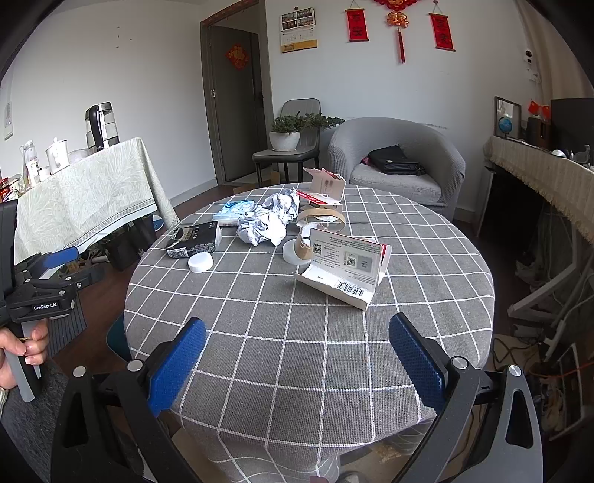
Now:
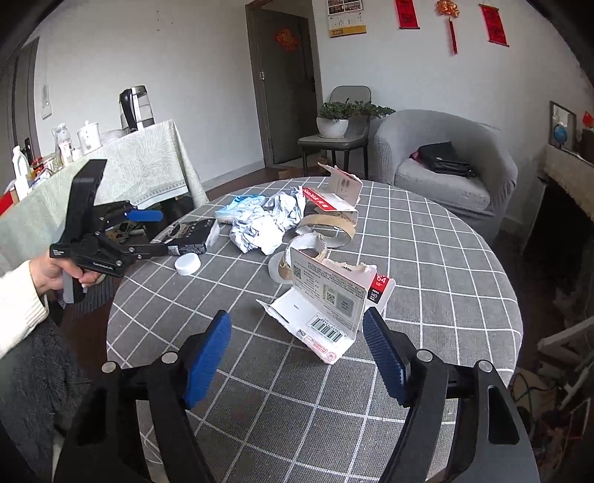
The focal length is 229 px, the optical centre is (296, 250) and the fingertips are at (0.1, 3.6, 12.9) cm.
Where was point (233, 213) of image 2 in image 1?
[231, 216]
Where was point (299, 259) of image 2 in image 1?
[319, 237]
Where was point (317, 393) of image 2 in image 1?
[363, 333]
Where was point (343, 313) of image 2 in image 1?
[363, 271]
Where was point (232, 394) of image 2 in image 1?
[293, 354]
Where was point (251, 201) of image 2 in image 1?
[242, 206]
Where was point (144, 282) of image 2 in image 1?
[156, 285]
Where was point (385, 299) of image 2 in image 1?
[386, 261]
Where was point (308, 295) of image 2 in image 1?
[328, 266]
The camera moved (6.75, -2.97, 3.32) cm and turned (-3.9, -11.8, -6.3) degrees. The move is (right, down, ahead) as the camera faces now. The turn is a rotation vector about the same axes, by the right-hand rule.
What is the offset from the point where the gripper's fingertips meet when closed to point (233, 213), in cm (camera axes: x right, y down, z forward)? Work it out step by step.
Match in image 1: (231, 216)
Lens distortion: small
Corrected for the turn = (231, 216) rotated by (3.9, 11.8, 6.3) degrees = (284, 197)
Disparity in x = 284 - 233 = 51 px
Pixels from centre = 284 - 296 = -12 px
Depth = (focal length · move right - pixels from centre · move ahead) / disparity = (229 · 6.75 - (-12) · 3.32) / 51 = (1545.75 - (-39.84)) / 51 = 1585.59 / 51 = 31.1 cm
Right of the camera ≈ -8.9 cm
Down from the camera ≈ -5.3 cm
Offset = (right, down, depth) - fingertips = (-8.9, -5.3, 31.1) - (0.1, 3.6, 12.9) = (-9.0, -8.9, 18.2) cm
Would closing now pinch that exact spot? no
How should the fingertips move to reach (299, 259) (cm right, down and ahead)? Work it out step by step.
Match in image 1: (319, 237)
Lens distortion: small
Corrected for the turn = (319, 237) rotated by (3.9, 11.8, 6.3) degrees = (371, 226)
Disparity in x = 371 - 299 = 72 px
Pixels from centre = 371 - 296 = 75 px
Depth = (focal length · move right - pixels from centre · move ahead) / disparity = (229 · 6.75 - 75 · 3.32) / 72 = (1545.75 - 249) / 72 = 1296.75 / 72 = 18.0 cm
Right of the camera = (x - centre x) · depth / focal length = (299 - 296) · 18.0 / 229 = 0.2 cm
Down from the camera = (y - centre y) · depth / focal length = (259 - 250) · 18.0 / 229 = 0.7 cm
Offset = (right, down, depth) - fingertips = (0.2, 0.7, 18.0) - (0.1, 3.6, 12.9) = (0.1, -2.9, 5.1) cm
Would closing now pinch that exact spot? no
